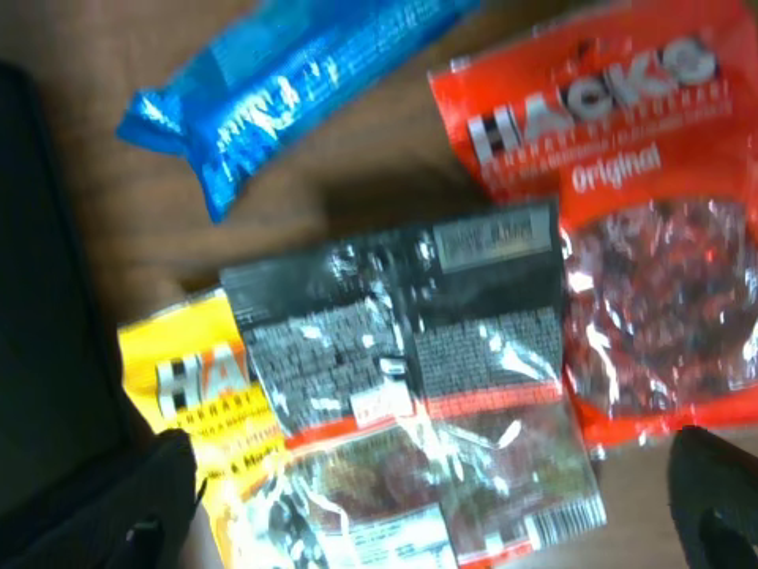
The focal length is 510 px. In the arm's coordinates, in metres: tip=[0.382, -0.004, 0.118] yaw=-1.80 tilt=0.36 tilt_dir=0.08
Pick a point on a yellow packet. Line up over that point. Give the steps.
Yellow packet: pixel (183, 388)
Going straight down, the gripper lands at: (454, 355)
Error right in the picture ≈ -0.106 m
Error up in the picture ≈ -0.017 m
Picture right, in the arm's axes = (cos(yaw), sin(yaw)) = (cos(-1.80), sin(-1.80)) = (-0.227, -0.974)
Picture up, in the arm's axes = (-sin(yaw), cos(yaw)) = (0.974, -0.227)
Move = error right · picture right + error up · picture up = -0.106 · (-0.227, -0.974) + (-0.017) · (0.974, -0.227) = (0.008, 0.107) m
New position = tip + move = (0.382, -0.004) + (0.008, 0.107) = (0.390, 0.103) m
Length of the move = √(0.008² + 0.107²) = 0.107 m
Lined up before moving (within 0.02 m)? 0.107 ≥ 0.02, so no
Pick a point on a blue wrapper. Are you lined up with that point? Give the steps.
Blue wrapper: pixel (296, 79)
Going straight down, the gripper lands at: (454, 355)
Error right in the picture ≈ -0.058 m
Error up in the picture ≈ 0.098 m
Picture right, in the arm's axes = (cos(yaw), sin(yaw)) = (cos(-1.80), sin(-1.80)) = (-0.227, -0.974)
Picture up, in the arm's axes = (-sin(yaw), cos(yaw)) = (0.974, -0.227)
Move = error right · picture right + error up · picture up = -0.058 · (-0.227, -0.974) + 0.098 · (0.974, -0.227) = (0.109, 0.034) m
New position = tip + move = (0.382, -0.004) + (0.109, 0.034) = (0.491, 0.030) m
Length of the move = √(0.109² + 0.034²) = 0.114 m
Lined up (within 0.02 m)? 0.114 ≥ 0.02, so no
